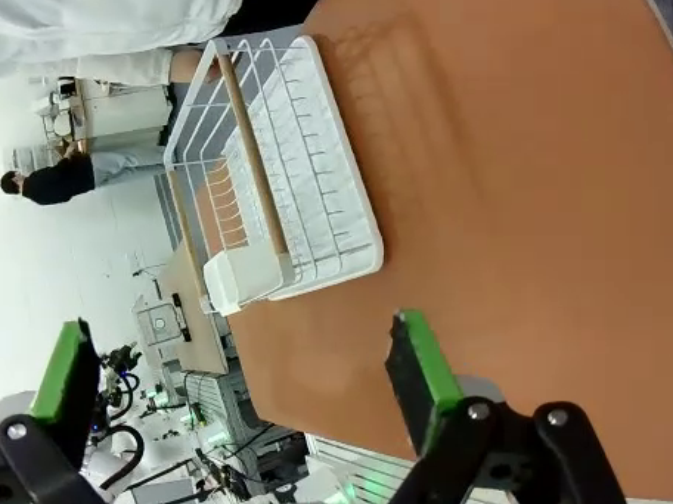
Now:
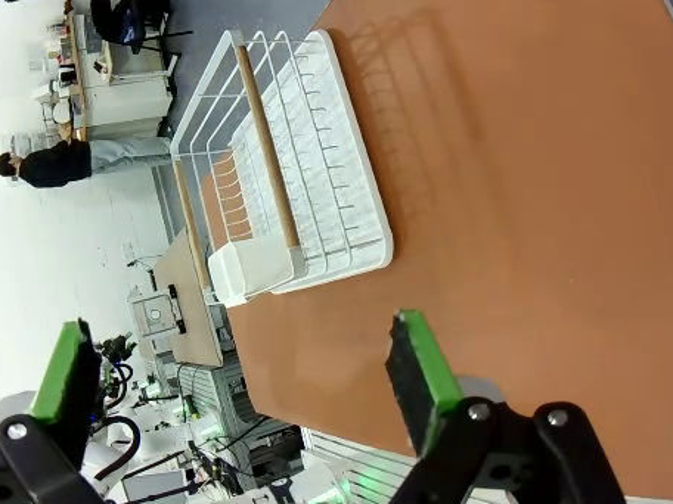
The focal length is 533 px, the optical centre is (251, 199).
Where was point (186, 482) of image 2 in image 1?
[196, 490]
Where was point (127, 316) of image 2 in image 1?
[132, 325]
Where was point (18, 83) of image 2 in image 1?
[18, 96]
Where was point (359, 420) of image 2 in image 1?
[358, 425]
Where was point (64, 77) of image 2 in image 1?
[63, 89]
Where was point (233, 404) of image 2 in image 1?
[240, 411]
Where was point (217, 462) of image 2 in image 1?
[225, 469]
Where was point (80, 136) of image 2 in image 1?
[81, 147]
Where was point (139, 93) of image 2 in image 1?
[139, 103]
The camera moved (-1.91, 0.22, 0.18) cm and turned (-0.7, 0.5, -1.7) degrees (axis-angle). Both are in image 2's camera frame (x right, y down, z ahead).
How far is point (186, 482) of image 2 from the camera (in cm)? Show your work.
Same point in image 1: (196, 490)
Lens distortion: too large to triangulate
Depth ≈ 252.5 cm
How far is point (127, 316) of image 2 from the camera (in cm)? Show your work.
Same point in image 1: (132, 325)
Lens distortion: small
Without the rotation = (132, 325) rotated by (0.7, -0.5, 1.7) degrees = (124, 315)
Shift in x = 124 - 127 = -3 px, too small to triangulate
Depth ≈ 505.0 cm
